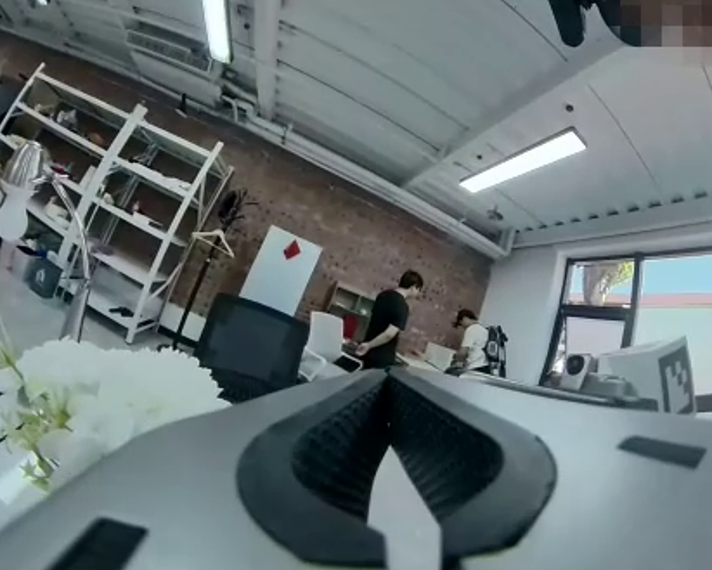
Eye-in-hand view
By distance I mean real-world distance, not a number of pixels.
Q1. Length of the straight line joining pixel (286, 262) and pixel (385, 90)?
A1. Approx. 1.77 meters

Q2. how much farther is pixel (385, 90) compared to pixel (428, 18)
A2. Approx. 0.78 meters

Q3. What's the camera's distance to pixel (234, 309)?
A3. Approx. 1.20 meters

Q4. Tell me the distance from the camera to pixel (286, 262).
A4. Approx. 2.37 meters

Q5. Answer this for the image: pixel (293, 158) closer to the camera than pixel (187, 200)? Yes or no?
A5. No

